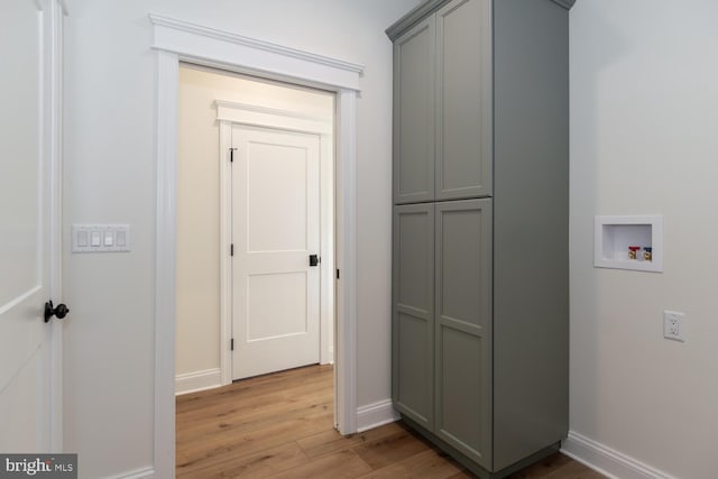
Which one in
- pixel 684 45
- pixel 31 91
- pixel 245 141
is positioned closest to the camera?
pixel 31 91

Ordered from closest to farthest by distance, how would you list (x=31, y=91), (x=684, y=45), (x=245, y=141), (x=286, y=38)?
(x=31, y=91)
(x=684, y=45)
(x=286, y=38)
(x=245, y=141)

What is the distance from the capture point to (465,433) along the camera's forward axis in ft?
6.00

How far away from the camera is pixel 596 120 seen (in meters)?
1.87

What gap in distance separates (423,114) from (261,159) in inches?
62.8

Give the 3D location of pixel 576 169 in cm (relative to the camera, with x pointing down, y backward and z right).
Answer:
(-38, -196, 119)

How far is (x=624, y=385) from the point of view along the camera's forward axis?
1.77 m

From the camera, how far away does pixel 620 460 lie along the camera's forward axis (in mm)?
1765

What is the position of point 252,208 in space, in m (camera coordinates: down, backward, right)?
(-0.27, -3.11, -0.92)

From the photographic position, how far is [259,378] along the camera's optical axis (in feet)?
10.1

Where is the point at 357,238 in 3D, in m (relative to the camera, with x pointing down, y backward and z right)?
(-0.01, -2.27, -0.01)

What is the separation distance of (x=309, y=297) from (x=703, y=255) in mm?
2750

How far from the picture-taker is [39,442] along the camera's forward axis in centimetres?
127

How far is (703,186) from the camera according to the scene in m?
1.51

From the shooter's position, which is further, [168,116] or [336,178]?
[336,178]

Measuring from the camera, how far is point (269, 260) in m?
3.19

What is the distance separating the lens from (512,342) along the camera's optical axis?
1752mm

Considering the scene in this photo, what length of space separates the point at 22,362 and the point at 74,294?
1.79 ft

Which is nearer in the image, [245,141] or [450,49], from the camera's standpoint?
[450,49]

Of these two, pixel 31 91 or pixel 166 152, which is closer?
pixel 31 91

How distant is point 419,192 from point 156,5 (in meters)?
1.64

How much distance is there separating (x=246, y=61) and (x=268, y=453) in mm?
2178

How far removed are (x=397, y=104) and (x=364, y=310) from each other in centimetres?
136
